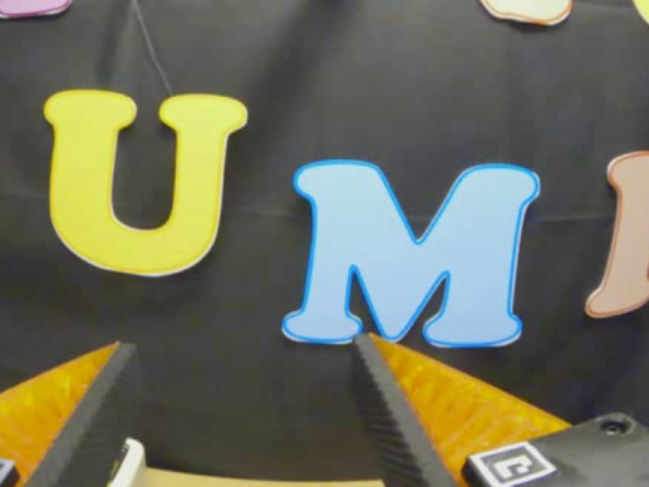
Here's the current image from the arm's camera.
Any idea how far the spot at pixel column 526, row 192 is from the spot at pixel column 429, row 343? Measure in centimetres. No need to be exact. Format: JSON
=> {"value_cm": 29}
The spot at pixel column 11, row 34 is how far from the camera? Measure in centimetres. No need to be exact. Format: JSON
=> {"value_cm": 68}
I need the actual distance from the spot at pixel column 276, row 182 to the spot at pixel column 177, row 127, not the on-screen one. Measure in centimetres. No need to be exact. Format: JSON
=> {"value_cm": 18}
